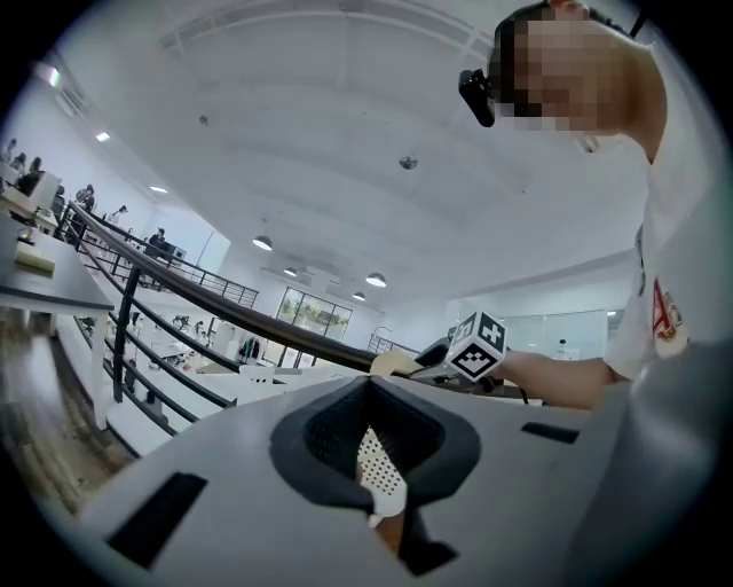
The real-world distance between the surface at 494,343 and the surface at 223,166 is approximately 5.37 m.
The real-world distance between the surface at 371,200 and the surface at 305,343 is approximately 3.58 m.
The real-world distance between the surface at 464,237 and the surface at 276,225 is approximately 5.40 m.
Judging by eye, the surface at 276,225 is 5.09 m from the camera.
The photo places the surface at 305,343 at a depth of 0.59 m.
